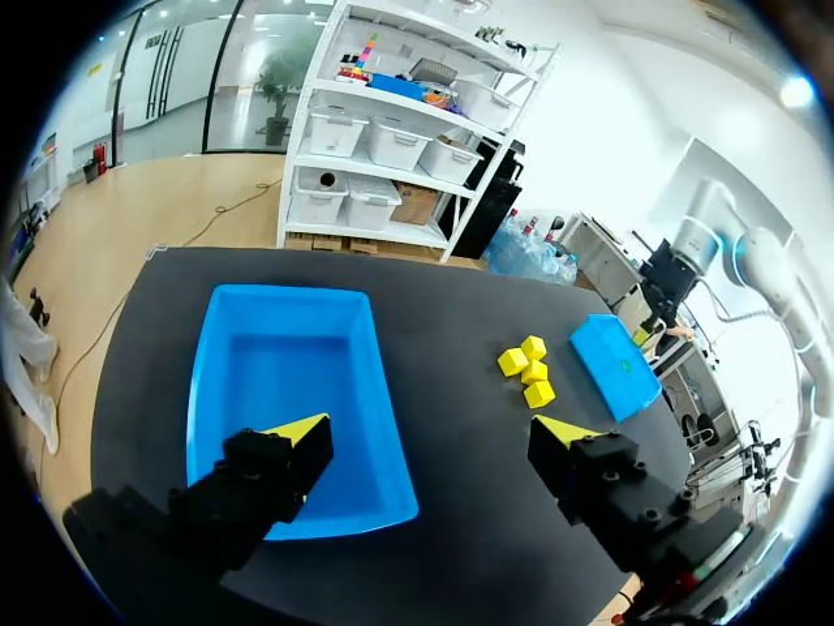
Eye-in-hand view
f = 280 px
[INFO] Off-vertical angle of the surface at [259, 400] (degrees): 90 degrees
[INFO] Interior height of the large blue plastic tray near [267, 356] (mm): 66 millimetres
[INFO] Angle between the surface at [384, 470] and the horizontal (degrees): 88 degrees
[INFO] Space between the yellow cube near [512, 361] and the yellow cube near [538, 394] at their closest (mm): 28 millimetres
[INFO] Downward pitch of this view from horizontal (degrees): 42 degrees
